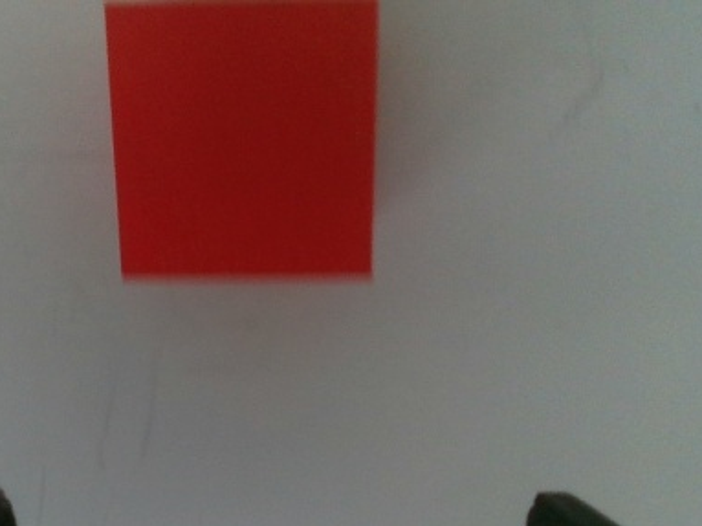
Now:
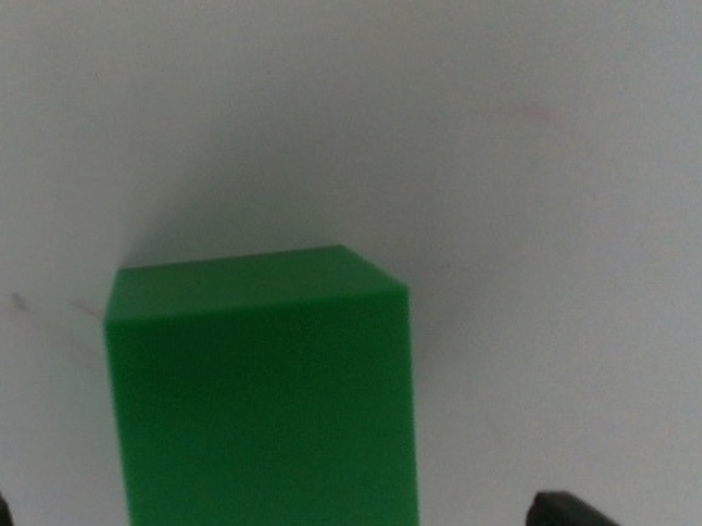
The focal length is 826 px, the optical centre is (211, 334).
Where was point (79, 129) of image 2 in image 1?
out of view
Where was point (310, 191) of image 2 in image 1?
out of view
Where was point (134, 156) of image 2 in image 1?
out of view
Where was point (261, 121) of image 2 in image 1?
out of view
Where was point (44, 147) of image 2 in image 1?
out of view
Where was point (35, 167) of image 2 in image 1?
out of view
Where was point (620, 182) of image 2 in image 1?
out of view
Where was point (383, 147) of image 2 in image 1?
out of view
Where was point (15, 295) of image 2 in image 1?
out of view
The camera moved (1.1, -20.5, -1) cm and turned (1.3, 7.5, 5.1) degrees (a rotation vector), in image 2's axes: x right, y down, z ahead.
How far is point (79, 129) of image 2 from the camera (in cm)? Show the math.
Match in image 1: out of view, so can't triangulate
Estimated depth ≈ 16.7 cm
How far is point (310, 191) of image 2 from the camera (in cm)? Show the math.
Match in image 1: out of view, so can't triangulate
Estimated depth ≈ 17.3 cm
